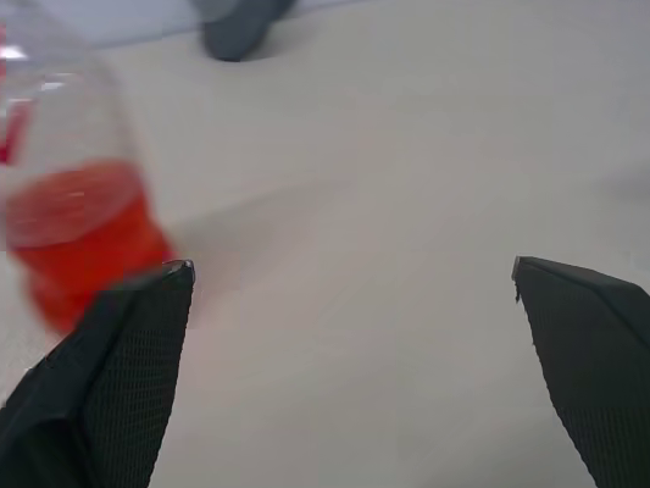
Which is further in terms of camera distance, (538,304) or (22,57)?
(22,57)

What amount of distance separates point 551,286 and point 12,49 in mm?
164

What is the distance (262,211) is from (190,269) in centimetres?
18.6

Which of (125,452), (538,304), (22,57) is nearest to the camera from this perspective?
(125,452)

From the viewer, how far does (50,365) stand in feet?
0.21

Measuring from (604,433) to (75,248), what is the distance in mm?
178

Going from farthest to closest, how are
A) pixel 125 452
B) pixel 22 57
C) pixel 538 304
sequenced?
pixel 22 57, pixel 538 304, pixel 125 452

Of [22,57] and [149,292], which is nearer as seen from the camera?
[149,292]

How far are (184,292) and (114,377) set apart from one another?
0.113 ft

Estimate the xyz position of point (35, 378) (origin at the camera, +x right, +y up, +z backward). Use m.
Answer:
(-0.038, -0.018, -0.062)

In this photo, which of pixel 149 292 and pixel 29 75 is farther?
pixel 29 75

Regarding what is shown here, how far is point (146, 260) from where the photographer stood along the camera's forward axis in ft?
0.69

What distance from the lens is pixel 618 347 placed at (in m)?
0.07

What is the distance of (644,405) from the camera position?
6.5cm

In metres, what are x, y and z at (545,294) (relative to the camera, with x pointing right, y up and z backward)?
(0.042, -0.010, -0.092)

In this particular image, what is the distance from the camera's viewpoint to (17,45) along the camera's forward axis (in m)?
0.14

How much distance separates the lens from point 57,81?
0.15 meters

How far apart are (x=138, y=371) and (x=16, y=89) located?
0.12m

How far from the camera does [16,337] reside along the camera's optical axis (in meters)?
0.22

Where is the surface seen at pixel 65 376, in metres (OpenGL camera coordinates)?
(-0.034, -0.017, -0.061)

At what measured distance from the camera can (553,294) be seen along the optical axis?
0.09m

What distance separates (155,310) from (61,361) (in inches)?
0.74

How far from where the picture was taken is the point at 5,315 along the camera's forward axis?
0.759 feet
